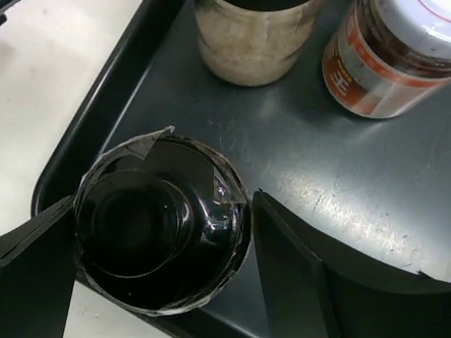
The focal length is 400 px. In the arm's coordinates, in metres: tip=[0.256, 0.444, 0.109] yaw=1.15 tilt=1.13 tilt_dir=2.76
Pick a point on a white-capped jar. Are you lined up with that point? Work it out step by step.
White-capped jar: pixel (429, 6)
Where the gripper would land, going straight down: (167, 204)
Gap right in the image ≈ 0.098 m
Gap up in the image ≈ 0.068 m
Image right, in the arm's axes = (cos(yaw), sin(yaw)) = (cos(1.15), sin(1.15)) = (0.408, 0.913)
Image up, in the arm's axes = (-sin(yaw), cos(yaw)) = (-0.913, 0.408)
Move = gap right × image right + gap up × image up = 0.098 × (0.408, 0.913) + 0.068 × (-0.913, 0.408) = (-0.022, 0.117) m
Target = tip + move = (0.256, 0.444) + (-0.022, 0.117) = (0.234, 0.561) m
Distance to move = √((-0.022)² + 0.117²) = 0.119 m
Lined up (within 0.02 m)? 0.119 ≥ 0.02, so no
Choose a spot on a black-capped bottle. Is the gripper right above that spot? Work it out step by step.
Black-capped bottle: pixel (159, 222)
Where the gripper would land, going straight down: (167, 204)
Gap right in the image ≈ 0.002 m
Gap up in the image ≈ -0.010 m
Image right, in the arm's axes = (cos(yaw), sin(yaw)) = (cos(1.15), sin(1.15)) = (0.408, 0.913)
Image up, in the arm's axes = (-sin(yaw), cos(yaw)) = (-0.913, 0.408)
Move = gap right × image right + gap up × image up = 0.002 × (0.408, 0.913) + (-0.010) × (-0.913, 0.408) = (0.010, -0.002) m
Target = tip + move = (0.256, 0.444) + (0.010, -0.002) = (0.266, 0.442) m
Distance to move = √(0.010² + (-0.002)²) = 0.010 m
Lined up (within 0.02 m)? 0.010 < 0.02, so yes
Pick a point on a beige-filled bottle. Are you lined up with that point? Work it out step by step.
Beige-filled bottle: pixel (261, 16)
Where the gripper would land, going straight down: (167, 204)
Gap right in the image ≈ 0.039 m
Gap up in the image ≈ 0.078 m
Image right, in the arm's axes = (cos(yaw), sin(yaw)) = (cos(1.15), sin(1.15)) = (0.408, 0.913)
Image up, in the arm's axes = (-sin(yaw), cos(yaw)) = (-0.913, 0.408)
Move = gap right × image right + gap up × image up = 0.039 × (0.408, 0.913) + 0.078 × (-0.913, 0.408) = (-0.055, 0.067) m
Target = tip + move = (0.256, 0.444) + (-0.055, 0.067) = (0.201, 0.511) m
Distance to move = √((-0.055)² + 0.067²) = 0.087 m
Lined up (within 0.02 m)? 0.087 ≥ 0.02, so no
